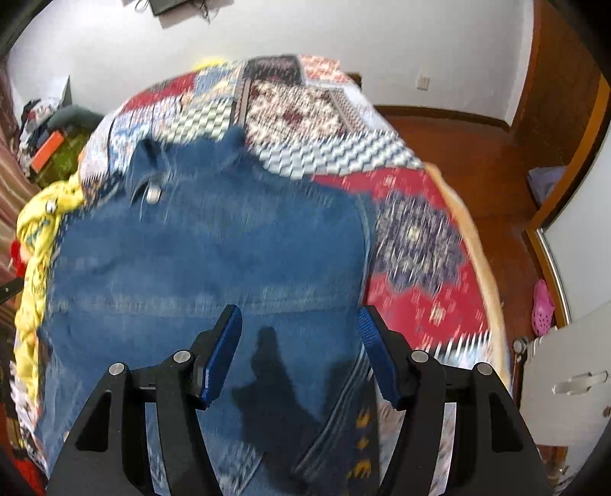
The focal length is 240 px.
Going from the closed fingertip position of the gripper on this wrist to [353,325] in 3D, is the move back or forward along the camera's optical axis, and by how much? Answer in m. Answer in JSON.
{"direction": "forward", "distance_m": 0.027}

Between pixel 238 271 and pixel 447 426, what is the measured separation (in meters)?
0.204

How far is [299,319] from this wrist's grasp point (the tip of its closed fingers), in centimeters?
3.0

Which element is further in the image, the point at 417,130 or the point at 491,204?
the point at 417,130

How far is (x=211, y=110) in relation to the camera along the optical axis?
359 millimetres

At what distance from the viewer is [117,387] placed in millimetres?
50

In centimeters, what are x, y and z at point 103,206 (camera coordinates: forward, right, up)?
(27.4, -31.3, 7.5)

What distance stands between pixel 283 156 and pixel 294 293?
221 mm

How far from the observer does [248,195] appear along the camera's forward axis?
23.8 centimetres

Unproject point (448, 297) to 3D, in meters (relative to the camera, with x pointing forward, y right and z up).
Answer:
(0.165, 0.122, -0.036)

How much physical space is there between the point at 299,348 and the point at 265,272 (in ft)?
0.205

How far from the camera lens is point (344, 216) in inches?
7.25

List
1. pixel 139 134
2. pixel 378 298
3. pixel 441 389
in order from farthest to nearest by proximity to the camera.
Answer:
pixel 139 134 > pixel 378 298 > pixel 441 389

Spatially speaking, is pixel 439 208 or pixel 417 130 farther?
pixel 417 130

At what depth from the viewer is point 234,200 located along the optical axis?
0.236 m

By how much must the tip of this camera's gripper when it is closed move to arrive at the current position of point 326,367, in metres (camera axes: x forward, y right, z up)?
(0.015, 0.017, -0.040)

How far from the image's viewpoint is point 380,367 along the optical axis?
7.8cm

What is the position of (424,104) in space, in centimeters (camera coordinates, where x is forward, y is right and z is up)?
(116.0, 82.1, 97.8)

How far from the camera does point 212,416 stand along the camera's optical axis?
0.129 m

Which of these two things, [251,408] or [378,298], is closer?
[251,408]

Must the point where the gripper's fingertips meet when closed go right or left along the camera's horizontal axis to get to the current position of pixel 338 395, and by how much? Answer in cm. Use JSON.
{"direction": "right", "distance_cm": 2.4}

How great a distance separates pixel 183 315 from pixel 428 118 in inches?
68.19

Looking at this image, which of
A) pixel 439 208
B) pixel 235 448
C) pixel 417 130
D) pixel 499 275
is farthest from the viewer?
pixel 417 130

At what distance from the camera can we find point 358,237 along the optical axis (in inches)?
6.78

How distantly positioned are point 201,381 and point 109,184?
56.1cm

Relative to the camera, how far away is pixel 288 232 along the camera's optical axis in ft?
0.648

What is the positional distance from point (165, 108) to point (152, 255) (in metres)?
0.465
